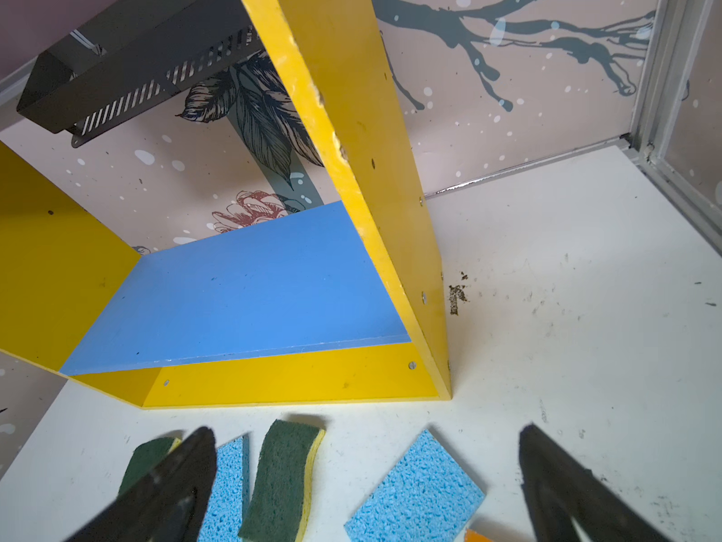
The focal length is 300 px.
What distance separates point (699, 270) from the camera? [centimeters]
Close to 32.5 cm.

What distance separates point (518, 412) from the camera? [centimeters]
Close to 31.4 cm.

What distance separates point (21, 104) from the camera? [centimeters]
Close to 38.1 cm.

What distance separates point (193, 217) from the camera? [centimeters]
Close to 70.0 cm.

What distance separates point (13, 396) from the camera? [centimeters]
Close to 63.8 cm.

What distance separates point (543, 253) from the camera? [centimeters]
Close to 41.0 cm.

